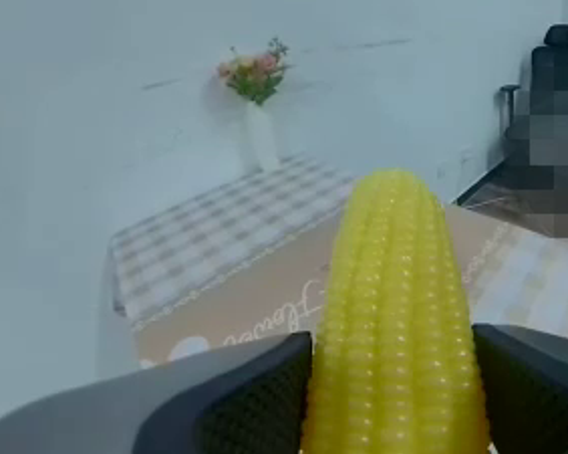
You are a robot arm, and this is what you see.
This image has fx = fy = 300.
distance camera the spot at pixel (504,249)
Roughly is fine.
approximately 16 in
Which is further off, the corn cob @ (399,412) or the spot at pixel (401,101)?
the spot at pixel (401,101)
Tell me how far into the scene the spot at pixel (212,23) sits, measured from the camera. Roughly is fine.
approximately 28 in
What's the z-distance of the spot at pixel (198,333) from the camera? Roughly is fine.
approximately 18 in
